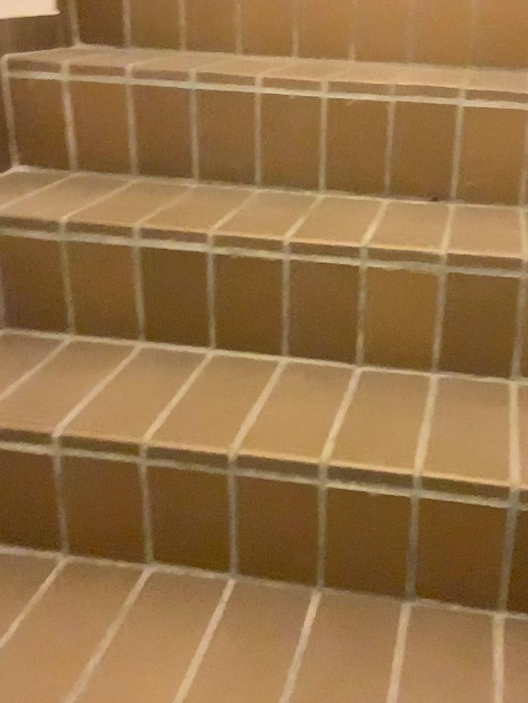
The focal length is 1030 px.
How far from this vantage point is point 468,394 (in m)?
1.35

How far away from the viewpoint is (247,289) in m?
1.41

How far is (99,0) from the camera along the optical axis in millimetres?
1877

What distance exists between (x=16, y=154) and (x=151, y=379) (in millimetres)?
564

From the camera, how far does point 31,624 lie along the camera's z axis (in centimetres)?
118

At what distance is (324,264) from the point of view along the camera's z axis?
137 centimetres

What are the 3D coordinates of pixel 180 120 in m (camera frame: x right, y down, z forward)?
(-0.13, -0.37, 1.63)

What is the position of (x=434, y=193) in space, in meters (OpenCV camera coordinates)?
(0.27, -0.25, 1.59)

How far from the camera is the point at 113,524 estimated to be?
4.16ft

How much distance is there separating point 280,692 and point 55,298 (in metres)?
0.67

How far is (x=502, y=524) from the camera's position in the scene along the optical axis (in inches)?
45.0

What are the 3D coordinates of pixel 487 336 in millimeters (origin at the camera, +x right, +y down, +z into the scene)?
(300, -20, 1369)

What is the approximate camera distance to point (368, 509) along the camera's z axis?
1.18 meters

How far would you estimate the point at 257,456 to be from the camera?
1.20 meters

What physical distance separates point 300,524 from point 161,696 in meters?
0.25
